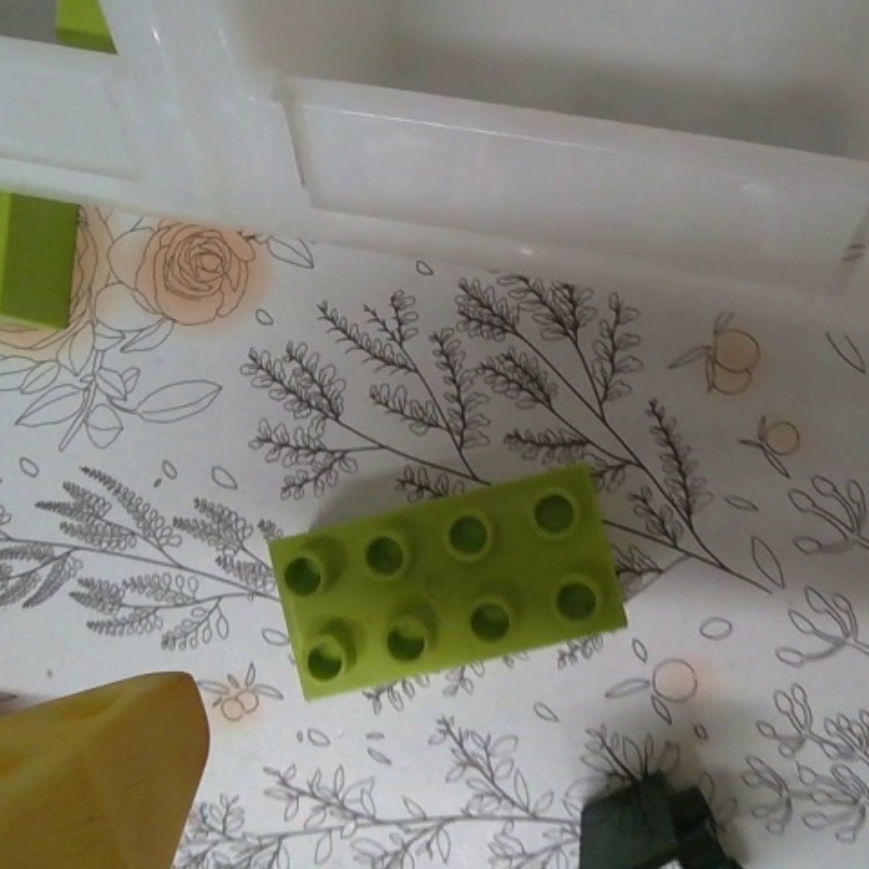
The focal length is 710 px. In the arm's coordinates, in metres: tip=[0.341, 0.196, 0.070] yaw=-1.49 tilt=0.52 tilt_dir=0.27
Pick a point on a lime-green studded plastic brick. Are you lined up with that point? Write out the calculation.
Lime-green studded plastic brick: pixel (467, 578)
Where the gripper would land: (560, 643)
Offset right in the image ≈ -0.017 m
Offset up in the image ≈ 0.011 m
Image right, in the arm's axes = (cos(yaw), sin(yaw)) = (cos(-1.49), sin(-1.49)) = (0.081, -0.997)
Image up, in the arm's axes = (-sin(yaw), cos(yaw)) = (0.997, 0.081)
Move = offset right * image right + offset up * image up = -0.017 * (0.081, -0.997) + 0.011 * (0.997, 0.081) = (0.010, 0.018) m
Target = tip + move = (0.341, 0.196) + (0.010, 0.018) = (0.351, 0.214) m
Distance to move = sqrt(0.010^2 + 0.018^2) = 0.021 m
Lined up (within 0.02 m)? 0.021 >= 0.02, so no
